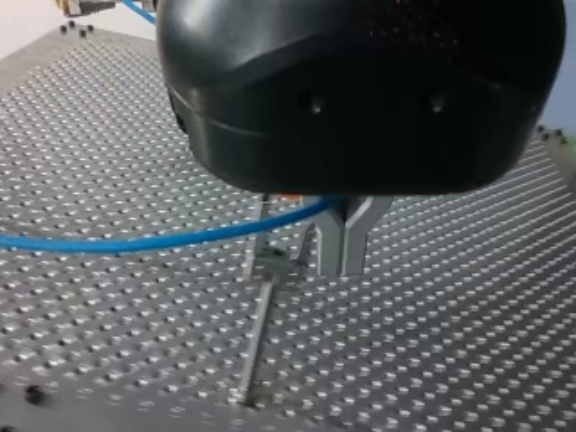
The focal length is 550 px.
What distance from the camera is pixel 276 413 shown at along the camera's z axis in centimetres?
36.2

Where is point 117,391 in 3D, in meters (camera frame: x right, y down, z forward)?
(-0.110, 0.114, 0.354)

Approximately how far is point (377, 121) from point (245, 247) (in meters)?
0.423

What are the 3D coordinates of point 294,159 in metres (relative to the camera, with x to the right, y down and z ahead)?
(0.001, -0.009, 0.088)

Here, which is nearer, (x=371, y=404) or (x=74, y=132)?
(x=371, y=404)

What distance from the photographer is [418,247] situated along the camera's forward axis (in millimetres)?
549

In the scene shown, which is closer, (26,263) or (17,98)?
(26,263)

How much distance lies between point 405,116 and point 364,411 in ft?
1.091

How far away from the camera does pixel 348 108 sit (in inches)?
3.19

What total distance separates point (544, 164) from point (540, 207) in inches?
5.32

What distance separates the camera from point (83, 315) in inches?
15.79

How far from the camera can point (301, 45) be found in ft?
0.243

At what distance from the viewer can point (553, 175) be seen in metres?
0.750

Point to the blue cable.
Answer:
(94,243)

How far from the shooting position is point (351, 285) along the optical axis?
483mm

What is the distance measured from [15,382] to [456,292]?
36.3 cm

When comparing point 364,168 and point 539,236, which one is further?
point 539,236

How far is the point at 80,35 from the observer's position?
2.802ft
